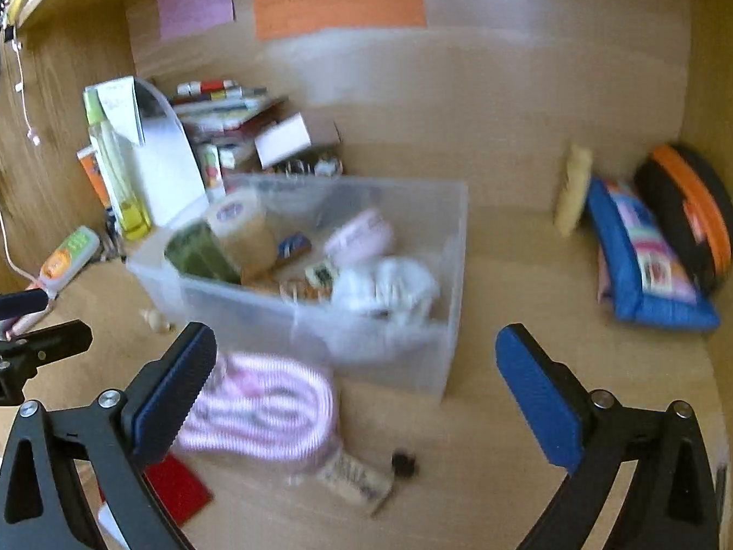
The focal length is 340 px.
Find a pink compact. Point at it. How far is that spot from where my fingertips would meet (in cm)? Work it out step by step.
Where the fingertips would meet: pixel (357, 326), depth ≈ 12.9 cm
Pink compact: pixel (366, 236), depth ≈ 26.3 cm
Forward = object depth - fingertip depth = 26.3 - 12.9 = 13.4 cm
Right of the fingertips ≈ 0.9 cm
Down from the fingertips ≈ -3.4 cm
Straight-line distance = √(forward² + right² + down²) = √(13.4² + 0.9² + (-3.4)²) = 13.9 cm
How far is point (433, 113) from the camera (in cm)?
35.2
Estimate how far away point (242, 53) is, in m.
0.377
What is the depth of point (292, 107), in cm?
40.2
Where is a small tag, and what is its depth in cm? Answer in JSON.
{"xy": [364, 487], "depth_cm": 14.8}
